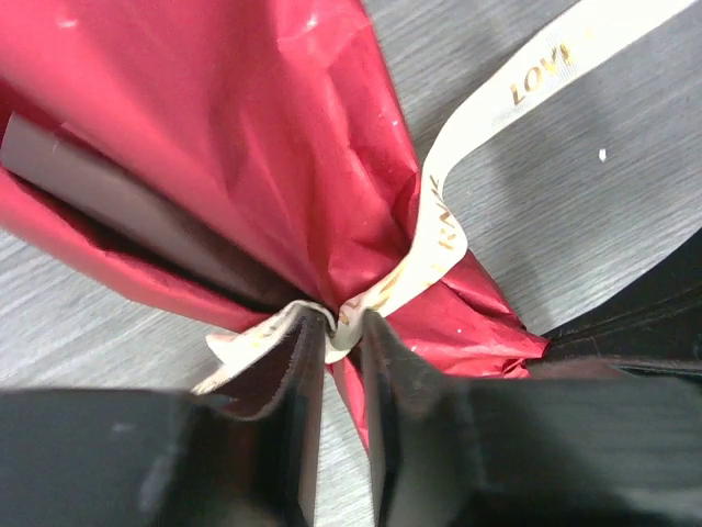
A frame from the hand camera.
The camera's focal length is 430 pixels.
Input: What's the depth to the point at 540,348? No need to be exact. Use a full sentence.
Output: The point at 540,348 lies at roughly 16 centimeters from the camera.
Input: what's the gap in depth from the point at 392,511 to the point at 111,269
No need to be exact. Use a full sentence.
Output: The range offset of the point at 111,269 beyond the point at 392,511 is 6 centimeters.
Input: Say which is more distant from the camera: the point at 622,101 or the point at 333,130. Use a full sentence.
Output: Between the point at 622,101 and the point at 333,130, the one lying at greater depth is the point at 622,101.
